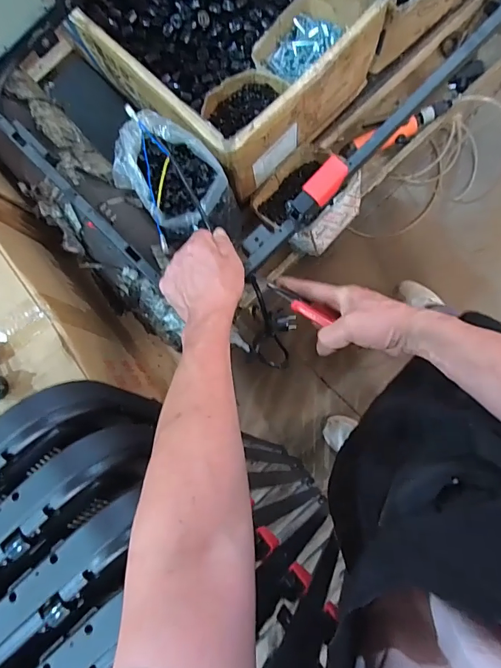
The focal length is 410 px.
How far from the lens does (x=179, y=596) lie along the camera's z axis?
0.28 metres

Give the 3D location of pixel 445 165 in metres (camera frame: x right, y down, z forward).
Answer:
(0.667, -0.576, 1.405)

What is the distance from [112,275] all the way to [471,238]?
4.154ft

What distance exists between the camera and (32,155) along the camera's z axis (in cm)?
56.4

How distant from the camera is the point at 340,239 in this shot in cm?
145.9

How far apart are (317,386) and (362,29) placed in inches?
38.73

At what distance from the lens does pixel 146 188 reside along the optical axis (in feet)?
1.96

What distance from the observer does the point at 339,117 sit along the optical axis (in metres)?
0.77

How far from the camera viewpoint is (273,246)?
534 millimetres

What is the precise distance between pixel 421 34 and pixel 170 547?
90.4 centimetres

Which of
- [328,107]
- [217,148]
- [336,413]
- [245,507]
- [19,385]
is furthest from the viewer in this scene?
[336,413]

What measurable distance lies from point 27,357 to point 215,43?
64.7 cm

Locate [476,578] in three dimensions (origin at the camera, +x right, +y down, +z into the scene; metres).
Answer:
(0.153, 0.166, 0.279)

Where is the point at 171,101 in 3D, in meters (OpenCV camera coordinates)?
(-0.117, -0.341, 0.605)

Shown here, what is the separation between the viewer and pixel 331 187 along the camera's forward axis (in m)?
0.50

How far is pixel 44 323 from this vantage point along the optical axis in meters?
0.51

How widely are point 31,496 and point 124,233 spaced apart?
35.1cm

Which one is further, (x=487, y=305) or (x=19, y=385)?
(x=487, y=305)

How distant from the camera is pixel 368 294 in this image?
1.574 feet

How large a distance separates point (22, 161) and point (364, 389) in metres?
1.10

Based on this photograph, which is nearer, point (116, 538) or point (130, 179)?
point (116, 538)

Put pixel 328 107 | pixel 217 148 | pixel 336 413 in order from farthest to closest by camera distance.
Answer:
pixel 336 413 → pixel 328 107 → pixel 217 148

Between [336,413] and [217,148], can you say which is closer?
[217,148]
